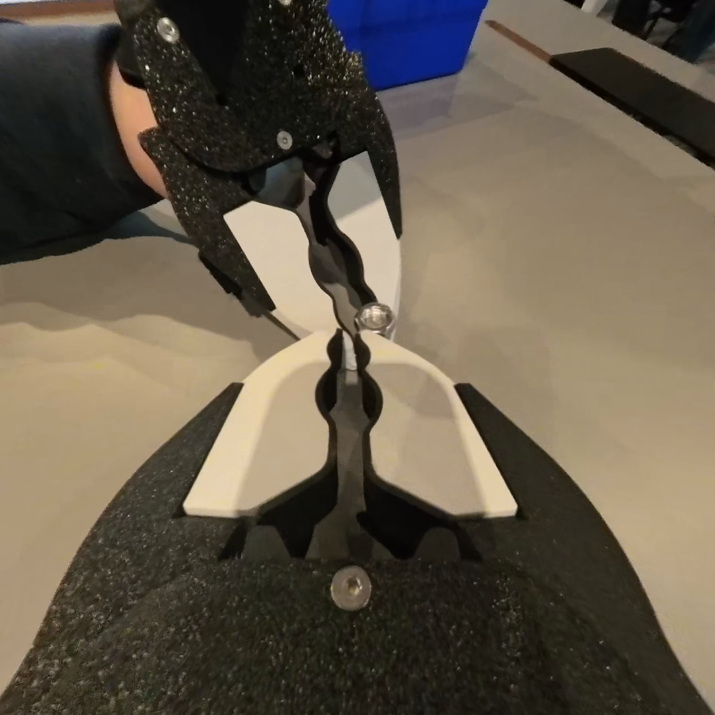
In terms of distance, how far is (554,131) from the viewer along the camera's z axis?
321mm

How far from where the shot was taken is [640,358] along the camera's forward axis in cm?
19.6

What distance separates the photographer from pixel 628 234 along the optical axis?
251 mm

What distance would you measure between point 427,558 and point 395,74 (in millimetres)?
421

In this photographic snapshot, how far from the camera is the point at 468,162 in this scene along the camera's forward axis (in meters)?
0.29

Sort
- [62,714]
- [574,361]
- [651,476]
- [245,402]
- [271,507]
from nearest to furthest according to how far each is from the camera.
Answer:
[62,714] → [271,507] → [245,402] → [651,476] → [574,361]

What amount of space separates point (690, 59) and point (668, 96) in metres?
1.87

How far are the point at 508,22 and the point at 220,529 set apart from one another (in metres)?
0.67

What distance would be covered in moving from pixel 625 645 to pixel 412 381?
0.06 meters

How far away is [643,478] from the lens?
161 millimetres

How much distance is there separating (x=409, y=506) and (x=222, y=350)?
14.7cm

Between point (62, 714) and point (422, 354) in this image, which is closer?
point (62, 714)

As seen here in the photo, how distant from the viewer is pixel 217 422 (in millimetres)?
81

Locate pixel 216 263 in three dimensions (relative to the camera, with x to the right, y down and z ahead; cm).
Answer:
(-5.5, -3.6, 12.9)

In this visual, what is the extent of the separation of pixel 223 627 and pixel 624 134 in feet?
1.52

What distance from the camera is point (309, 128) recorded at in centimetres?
12.6

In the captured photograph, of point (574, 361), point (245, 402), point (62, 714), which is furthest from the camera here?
point (574, 361)

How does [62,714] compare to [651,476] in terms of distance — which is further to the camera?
[651,476]

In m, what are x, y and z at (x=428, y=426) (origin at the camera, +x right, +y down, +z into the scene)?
(0.017, 0.017, 0.081)

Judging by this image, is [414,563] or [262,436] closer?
[414,563]

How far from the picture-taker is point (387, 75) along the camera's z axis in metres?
0.33

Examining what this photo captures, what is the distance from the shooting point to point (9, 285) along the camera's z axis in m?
0.19

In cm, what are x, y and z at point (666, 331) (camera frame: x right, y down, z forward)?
(18.6, -1.5, 20.7)
